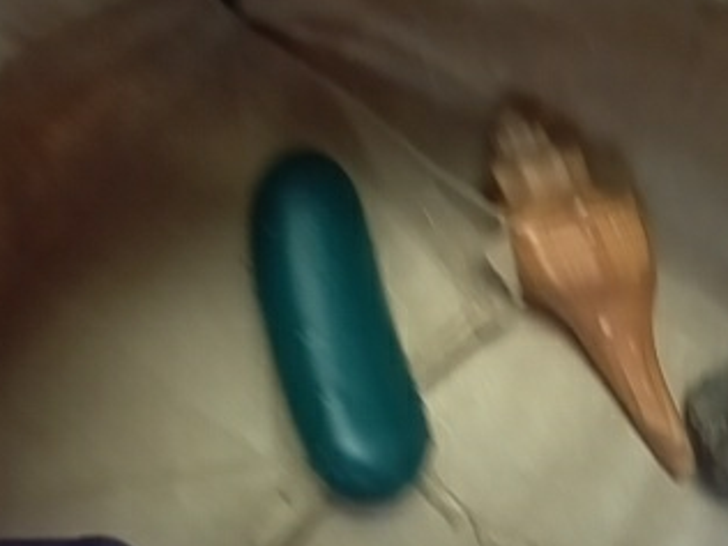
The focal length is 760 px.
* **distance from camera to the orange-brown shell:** 15.2 cm
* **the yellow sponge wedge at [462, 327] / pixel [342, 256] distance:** Not in this picture
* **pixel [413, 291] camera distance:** 16.8 cm
